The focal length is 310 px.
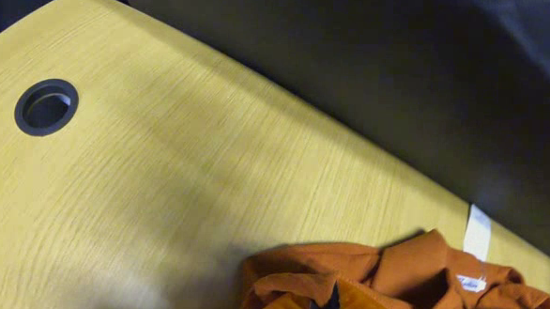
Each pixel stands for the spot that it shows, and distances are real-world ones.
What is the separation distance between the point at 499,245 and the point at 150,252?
0.361 metres

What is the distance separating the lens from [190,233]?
0.183 m

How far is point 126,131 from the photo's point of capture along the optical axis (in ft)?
0.664

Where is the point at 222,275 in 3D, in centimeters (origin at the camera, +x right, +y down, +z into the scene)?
(-3.6, 8.7, 17.7)

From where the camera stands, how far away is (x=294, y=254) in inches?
7.10

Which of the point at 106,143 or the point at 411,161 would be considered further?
the point at 411,161

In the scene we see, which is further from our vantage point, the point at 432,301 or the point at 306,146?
the point at 306,146

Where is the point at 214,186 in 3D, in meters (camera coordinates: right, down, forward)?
(-0.042, 0.025, 0.204)

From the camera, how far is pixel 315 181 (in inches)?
9.11

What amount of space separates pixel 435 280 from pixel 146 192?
0.219 metres

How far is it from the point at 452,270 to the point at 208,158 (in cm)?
22.3

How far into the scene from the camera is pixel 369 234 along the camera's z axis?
0.221 meters

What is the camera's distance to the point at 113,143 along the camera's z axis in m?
0.194

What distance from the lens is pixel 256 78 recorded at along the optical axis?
262 mm

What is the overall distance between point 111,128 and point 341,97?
7.07 inches

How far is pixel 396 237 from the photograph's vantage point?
228 millimetres

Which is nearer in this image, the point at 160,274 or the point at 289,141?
the point at 160,274

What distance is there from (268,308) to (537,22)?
187 millimetres

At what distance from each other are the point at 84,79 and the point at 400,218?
301mm

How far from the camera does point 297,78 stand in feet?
0.787

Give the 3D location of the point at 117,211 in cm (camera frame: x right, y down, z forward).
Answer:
(-10.4, 4.0, 17.4)
